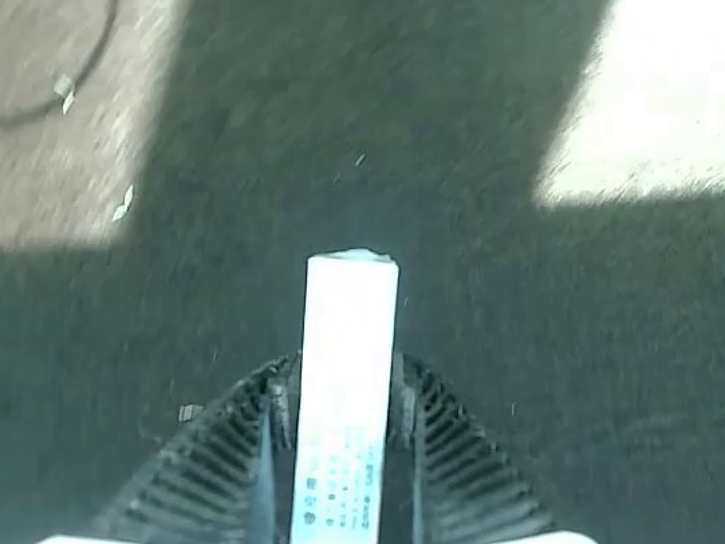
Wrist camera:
[request] Let me know the depth of the spot at pixel 650,504.
[reply] Approximately 20.6 centimetres
[request] If I'm looking through this camera, how far away is the white block at pixel 349,326?
[reply] Approximately 12.0 centimetres
[request] Need depth of the spot at pixel 544,0 from the camera.
[reply] Approximately 19.8 centimetres
[request] How far apart are the white block at pixel 349,326 and the spot at pixel 544,0 in real space, point to point?
[reply] Approximately 14.1 centimetres
[request] Can you estimate how far the spot at pixel 141,299 is from the spot at pixel 117,121?
[reply] Approximately 6.1 centimetres
